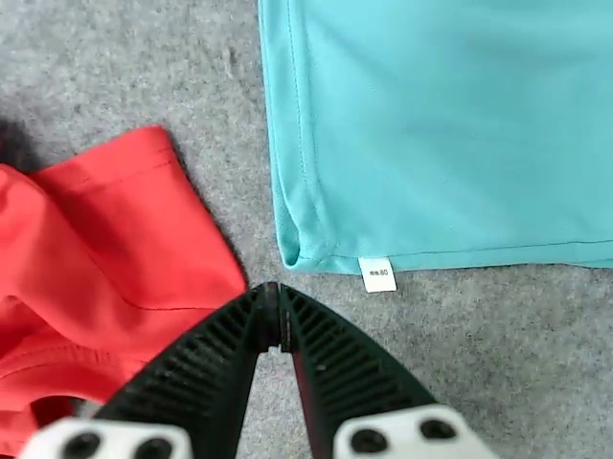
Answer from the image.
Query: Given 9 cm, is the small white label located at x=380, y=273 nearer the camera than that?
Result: No
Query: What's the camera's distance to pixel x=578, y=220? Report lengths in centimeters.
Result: Roughly 21.6 cm
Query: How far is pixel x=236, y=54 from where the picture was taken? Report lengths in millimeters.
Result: Roughly 204 mm
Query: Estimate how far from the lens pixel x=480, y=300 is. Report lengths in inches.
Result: Roughly 8.7 in
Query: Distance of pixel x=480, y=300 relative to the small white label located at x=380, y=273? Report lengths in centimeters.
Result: Roughly 5.4 cm
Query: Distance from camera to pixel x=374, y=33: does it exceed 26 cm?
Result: No
